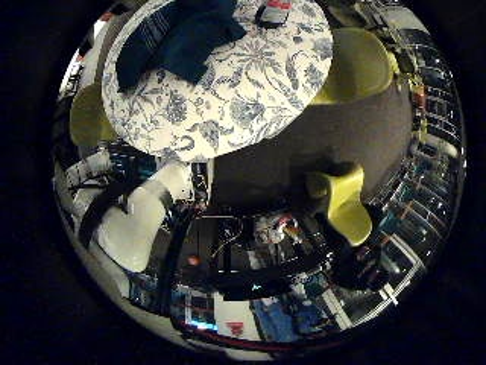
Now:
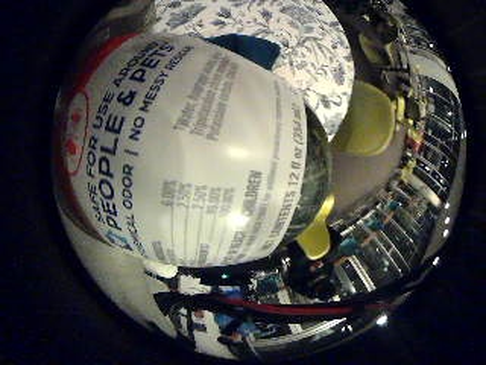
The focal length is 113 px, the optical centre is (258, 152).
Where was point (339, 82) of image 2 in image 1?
[311, 15]
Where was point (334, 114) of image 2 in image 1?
[320, 39]
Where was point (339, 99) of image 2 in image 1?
[318, 28]
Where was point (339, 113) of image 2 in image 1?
[324, 39]
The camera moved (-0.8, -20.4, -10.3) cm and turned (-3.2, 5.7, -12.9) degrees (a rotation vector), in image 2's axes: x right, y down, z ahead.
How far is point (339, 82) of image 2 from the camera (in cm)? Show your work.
In image 1: (311, 15)
Lens distortion: too large to triangulate
Depth ≈ 30.6 cm
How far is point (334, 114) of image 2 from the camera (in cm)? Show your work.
In image 1: (320, 39)
Lens distortion: too large to triangulate
Depth ≈ 34.8 cm
